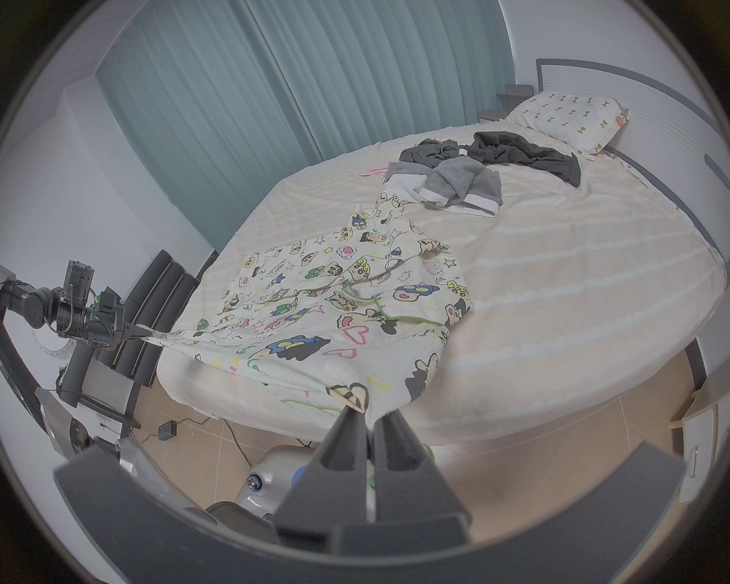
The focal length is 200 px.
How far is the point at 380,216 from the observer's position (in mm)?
465

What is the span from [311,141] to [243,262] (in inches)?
50.17

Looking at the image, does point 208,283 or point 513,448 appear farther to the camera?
point 208,283

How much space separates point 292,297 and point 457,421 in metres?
0.334

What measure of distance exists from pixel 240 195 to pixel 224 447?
2.006 meters

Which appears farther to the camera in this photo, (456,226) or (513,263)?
(456,226)

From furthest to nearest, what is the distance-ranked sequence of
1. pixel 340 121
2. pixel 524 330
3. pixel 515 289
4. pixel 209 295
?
pixel 340 121
pixel 209 295
pixel 515 289
pixel 524 330

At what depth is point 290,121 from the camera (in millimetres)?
1144

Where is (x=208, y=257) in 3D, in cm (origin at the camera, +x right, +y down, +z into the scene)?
(-188.0, -41.8, 196.8)

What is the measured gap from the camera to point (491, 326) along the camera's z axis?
235mm

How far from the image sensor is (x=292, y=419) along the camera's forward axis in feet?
0.847

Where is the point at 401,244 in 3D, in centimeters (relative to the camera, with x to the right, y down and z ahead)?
(6.4, -8.4, 33.7)

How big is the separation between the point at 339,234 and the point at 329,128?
131.3 cm

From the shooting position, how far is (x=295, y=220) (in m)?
0.665

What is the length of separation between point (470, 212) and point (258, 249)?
0.654 m

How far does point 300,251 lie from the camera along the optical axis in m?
0.506

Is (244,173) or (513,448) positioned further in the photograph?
(244,173)

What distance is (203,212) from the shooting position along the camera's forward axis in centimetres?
167.6

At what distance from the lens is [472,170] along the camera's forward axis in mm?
363

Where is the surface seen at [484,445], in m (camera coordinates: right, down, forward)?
(0.358, 0.454, 0.437)

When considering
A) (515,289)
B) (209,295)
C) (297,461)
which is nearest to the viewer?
(515,289)

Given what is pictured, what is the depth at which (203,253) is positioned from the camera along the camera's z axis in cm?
189.8

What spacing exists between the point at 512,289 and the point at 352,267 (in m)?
0.265
